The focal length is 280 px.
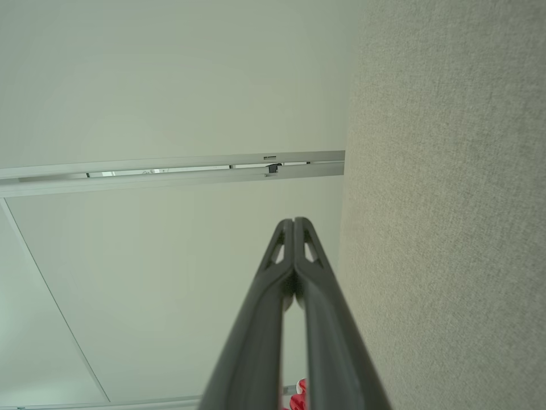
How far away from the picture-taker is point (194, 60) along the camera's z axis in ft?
2.258

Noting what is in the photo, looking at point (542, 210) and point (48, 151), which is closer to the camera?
point (542, 210)

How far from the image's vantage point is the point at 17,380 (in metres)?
1.092

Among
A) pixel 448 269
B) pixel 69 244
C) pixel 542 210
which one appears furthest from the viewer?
pixel 69 244

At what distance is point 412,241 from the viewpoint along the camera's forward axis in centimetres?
24.3

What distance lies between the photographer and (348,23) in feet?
2.157

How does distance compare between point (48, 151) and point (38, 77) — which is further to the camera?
point (48, 151)

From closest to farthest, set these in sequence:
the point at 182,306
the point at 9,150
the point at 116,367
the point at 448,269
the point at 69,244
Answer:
the point at 448,269, the point at 9,150, the point at 69,244, the point at 182,306, the point at 116,367

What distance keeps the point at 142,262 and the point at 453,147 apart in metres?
0.936

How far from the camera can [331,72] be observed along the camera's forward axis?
0.706 metres

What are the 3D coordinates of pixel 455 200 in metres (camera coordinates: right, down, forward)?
(0.128, -0.003, 0.189)

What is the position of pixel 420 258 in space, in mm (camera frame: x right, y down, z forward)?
(125, 45, 232)

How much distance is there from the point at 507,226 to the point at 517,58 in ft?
0.298

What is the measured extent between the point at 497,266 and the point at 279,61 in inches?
26.57

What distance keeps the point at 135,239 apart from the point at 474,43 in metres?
0.927

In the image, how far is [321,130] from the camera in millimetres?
769

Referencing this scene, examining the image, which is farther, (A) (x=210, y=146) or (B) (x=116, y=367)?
(B) (x=116, y=367)

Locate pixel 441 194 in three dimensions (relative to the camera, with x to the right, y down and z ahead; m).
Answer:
(0.126, -0.008, 0.204)

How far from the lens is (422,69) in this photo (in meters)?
0.221

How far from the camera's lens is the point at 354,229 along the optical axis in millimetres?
397

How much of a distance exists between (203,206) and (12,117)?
540mm

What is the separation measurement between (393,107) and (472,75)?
0.103m

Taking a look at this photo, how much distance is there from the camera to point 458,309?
0.629 feet
